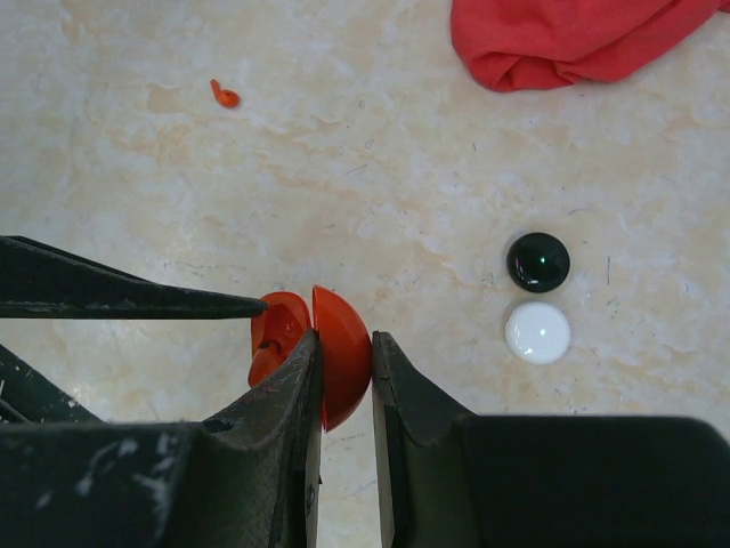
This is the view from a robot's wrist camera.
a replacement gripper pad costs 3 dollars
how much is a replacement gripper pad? 3 dollars
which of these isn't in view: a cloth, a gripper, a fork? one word fork
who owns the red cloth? can't tell from the photo
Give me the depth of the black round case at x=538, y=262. around 349 mm
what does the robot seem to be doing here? it seems to be handling a red-orange shell-like object with its gripper.
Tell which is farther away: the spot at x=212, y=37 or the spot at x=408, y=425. the spot at x=212, y=37
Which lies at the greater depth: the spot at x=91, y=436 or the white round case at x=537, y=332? the white round case at x=537, y=332
